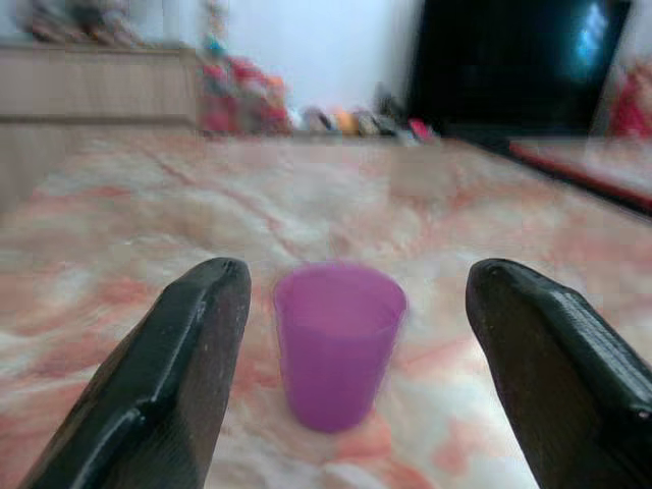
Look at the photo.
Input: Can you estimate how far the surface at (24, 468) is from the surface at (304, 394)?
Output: ~14.9 centimeters.
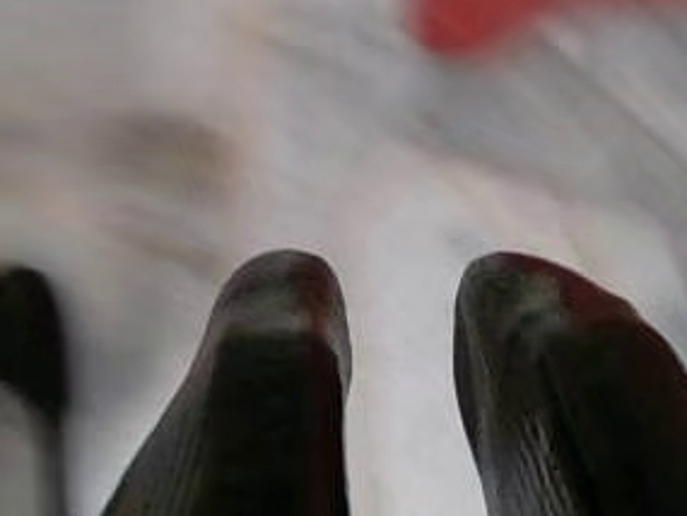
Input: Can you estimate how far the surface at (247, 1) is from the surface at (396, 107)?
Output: ~12.3 centimeters.
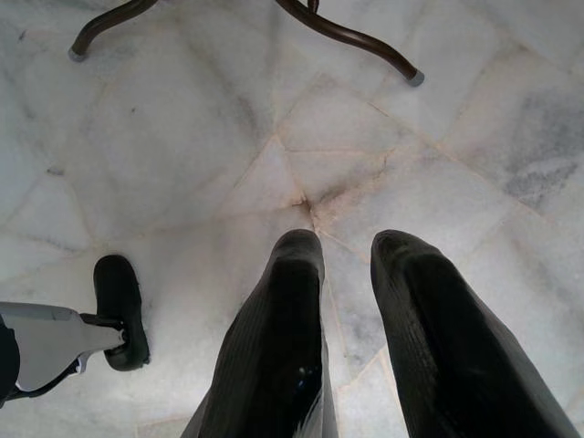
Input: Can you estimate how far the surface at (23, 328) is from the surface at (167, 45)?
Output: ~55.0 centimeters.
